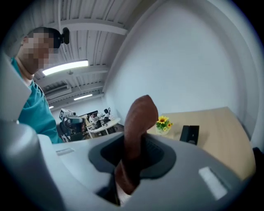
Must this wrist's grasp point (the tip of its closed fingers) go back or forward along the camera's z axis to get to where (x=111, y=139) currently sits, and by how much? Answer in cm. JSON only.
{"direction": "back", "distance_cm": 3.1}

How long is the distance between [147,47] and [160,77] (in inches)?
23.48

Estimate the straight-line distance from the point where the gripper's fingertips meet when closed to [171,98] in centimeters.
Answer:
97.7

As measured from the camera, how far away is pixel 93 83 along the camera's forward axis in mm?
3406

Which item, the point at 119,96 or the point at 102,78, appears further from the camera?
the point at 102,78

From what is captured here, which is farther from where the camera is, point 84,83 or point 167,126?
point 84,83

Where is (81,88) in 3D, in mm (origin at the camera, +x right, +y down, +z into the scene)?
(-2978, -867, 2985)

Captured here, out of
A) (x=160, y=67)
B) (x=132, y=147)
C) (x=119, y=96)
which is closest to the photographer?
(x=132, y=147)

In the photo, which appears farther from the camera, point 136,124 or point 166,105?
point 166,105

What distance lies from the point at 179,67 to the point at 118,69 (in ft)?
5.765

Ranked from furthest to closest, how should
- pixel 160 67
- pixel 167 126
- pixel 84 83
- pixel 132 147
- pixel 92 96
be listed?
pixel 92 96
pixel 84 83
pixel 160 67
pixel 167 126
pixel 132 147

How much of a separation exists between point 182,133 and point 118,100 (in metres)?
2.377

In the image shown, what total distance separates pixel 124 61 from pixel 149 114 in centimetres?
182.6

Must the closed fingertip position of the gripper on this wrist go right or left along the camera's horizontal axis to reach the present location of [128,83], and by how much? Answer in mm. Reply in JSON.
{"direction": "left", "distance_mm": 89}

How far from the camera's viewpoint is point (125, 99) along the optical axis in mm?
2026

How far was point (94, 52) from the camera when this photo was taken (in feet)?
4.726

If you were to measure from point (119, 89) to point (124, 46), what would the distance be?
1.366 m

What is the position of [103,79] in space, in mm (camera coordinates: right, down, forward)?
(-1634, -1407, 3280)

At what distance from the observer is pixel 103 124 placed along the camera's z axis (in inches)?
52.36

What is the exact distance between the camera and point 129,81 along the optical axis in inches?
62.61

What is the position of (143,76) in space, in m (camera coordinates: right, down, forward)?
(0.227, -0.554, 1.176)

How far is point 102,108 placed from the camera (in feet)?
14.347

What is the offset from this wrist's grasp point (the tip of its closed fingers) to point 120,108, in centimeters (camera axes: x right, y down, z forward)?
(-50.0, 14.4, 253.0)

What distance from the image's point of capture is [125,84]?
70.15 inches

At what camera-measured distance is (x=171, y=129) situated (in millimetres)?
509

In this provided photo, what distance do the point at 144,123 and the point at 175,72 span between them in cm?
94.6

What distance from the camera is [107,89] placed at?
3.295 meters
